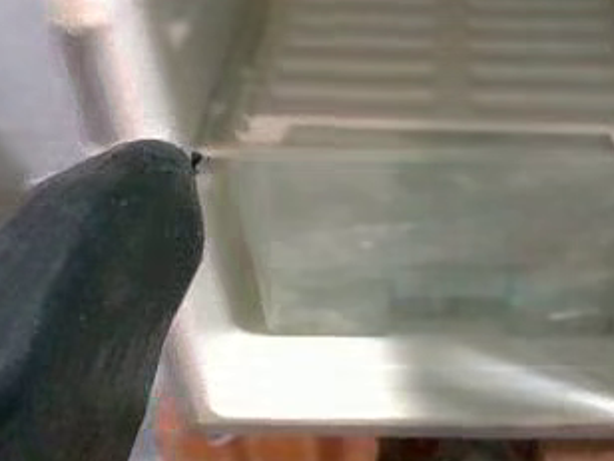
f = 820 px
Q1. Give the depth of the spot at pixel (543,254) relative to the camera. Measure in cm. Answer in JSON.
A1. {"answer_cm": 70.2}

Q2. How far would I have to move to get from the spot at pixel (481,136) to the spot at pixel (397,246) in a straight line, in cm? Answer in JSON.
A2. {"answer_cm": 14.0}

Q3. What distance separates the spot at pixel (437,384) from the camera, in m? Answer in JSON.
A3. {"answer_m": 0.753}

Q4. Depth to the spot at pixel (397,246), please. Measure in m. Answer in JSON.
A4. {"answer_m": 0.710}

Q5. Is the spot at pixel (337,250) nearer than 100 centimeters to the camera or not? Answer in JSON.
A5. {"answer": true}

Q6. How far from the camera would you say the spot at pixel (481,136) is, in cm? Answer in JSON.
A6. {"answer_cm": 61.5}

